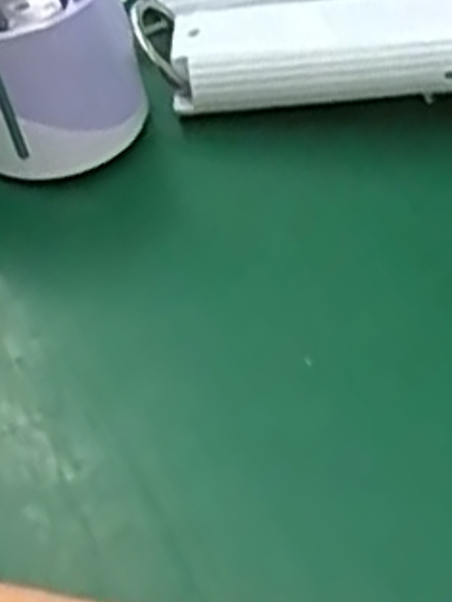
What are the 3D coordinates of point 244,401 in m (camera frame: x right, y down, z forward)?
(0.005, 0.029, 0.332)

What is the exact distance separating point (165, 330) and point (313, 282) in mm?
49

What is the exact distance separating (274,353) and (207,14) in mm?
138

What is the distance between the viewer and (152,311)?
35.7 cm

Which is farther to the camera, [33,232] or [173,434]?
[33,232]

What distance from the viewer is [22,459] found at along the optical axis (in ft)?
1.058

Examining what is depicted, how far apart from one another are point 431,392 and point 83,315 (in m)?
0.109

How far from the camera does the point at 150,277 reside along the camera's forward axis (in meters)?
0.365

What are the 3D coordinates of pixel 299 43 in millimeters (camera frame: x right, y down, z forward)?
(26, -91, 396)

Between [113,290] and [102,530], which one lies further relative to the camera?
[113,290]

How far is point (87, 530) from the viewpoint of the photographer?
0.315m

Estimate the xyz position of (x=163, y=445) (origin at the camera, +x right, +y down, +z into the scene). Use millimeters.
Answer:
(-17, 40, 326)

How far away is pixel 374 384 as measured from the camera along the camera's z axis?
1.113ft

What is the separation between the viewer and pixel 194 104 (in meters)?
0.400

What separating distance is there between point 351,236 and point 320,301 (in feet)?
0.100

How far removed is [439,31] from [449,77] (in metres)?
0.016

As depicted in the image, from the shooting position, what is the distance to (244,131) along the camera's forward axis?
40.4cm

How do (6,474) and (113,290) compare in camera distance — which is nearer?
(6,474)

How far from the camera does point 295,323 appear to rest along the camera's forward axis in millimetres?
349

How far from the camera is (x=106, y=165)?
39.1 cm

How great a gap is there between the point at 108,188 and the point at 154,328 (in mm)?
62
